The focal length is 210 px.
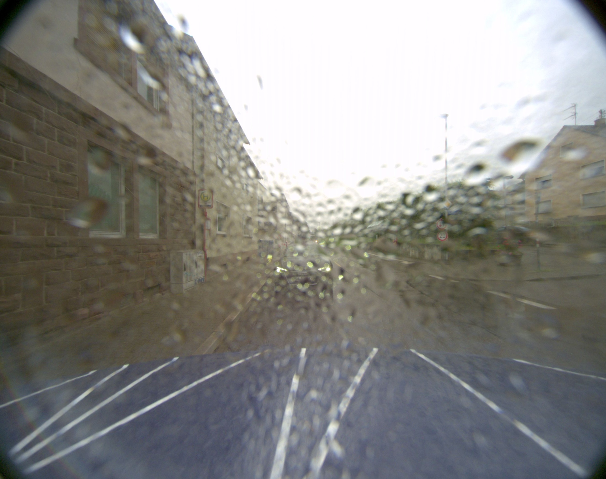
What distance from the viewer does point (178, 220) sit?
613 cm

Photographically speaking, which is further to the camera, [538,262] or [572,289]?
[538,262]

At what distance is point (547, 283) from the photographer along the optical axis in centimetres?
681

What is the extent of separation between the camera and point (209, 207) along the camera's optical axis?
22.5ft

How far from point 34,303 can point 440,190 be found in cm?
1766

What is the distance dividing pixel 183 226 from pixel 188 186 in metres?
1.31

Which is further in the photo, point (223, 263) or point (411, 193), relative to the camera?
point (411, 193)

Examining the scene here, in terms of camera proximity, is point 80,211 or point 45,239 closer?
point 45,239

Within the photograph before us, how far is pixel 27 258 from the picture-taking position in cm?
273

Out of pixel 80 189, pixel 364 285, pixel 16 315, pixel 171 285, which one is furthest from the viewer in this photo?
pixel 364 285

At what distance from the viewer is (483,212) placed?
12.0 metres

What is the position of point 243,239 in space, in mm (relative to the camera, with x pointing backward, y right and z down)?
(-12718, -3601, -167)

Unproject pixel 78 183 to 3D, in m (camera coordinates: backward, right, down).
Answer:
(-3.43, -3.64, -0.94)

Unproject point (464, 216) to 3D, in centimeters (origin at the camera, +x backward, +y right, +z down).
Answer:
(-1202, 906, -141)

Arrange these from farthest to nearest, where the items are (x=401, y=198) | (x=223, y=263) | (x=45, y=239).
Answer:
(x=401, y=198), (x=223, y=263), (x=45, y=239)

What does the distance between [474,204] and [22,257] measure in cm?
1640

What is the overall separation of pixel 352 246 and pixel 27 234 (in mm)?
28978

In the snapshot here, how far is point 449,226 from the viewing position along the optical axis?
1403 cm

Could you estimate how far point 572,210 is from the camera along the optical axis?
20.9 meters

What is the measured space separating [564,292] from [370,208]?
80.1 feet

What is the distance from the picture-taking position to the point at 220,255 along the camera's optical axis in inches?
361

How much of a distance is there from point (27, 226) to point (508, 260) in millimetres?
13954

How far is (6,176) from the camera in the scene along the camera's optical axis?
2.58 m
